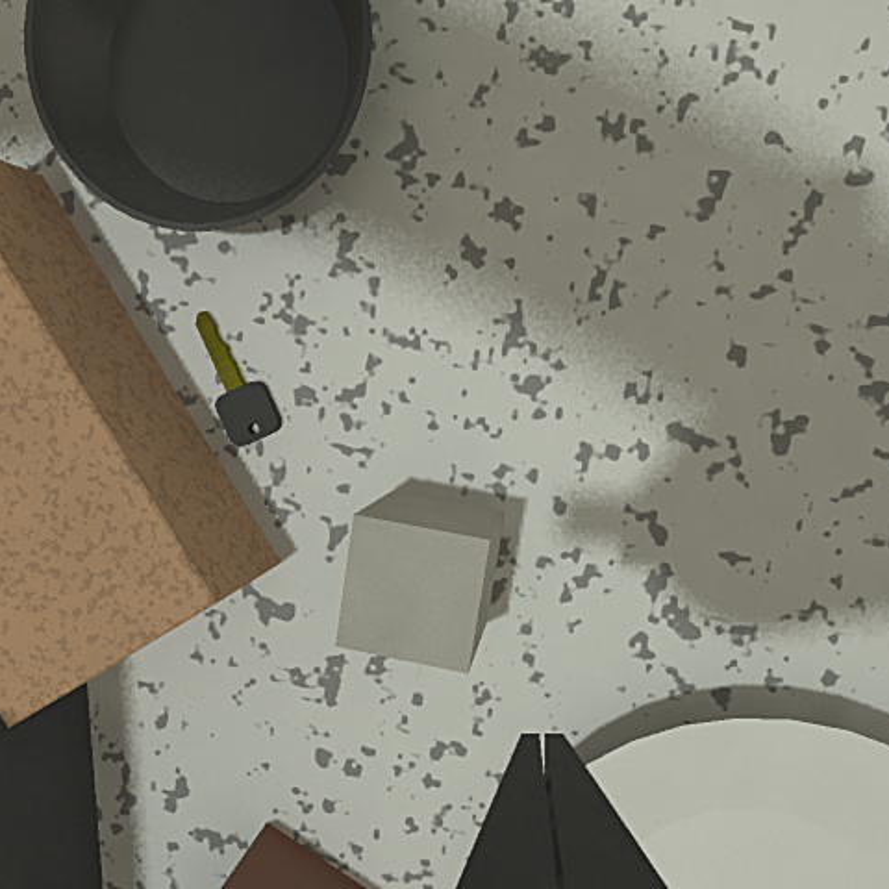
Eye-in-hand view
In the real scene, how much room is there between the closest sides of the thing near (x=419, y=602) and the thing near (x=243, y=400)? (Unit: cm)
4.6

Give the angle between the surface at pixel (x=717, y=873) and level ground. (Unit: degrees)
0

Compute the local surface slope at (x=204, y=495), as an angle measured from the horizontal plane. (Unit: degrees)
90

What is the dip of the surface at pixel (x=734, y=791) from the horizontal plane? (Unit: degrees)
23

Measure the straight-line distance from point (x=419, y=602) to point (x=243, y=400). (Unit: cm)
9.9

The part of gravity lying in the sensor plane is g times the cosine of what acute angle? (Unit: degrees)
77

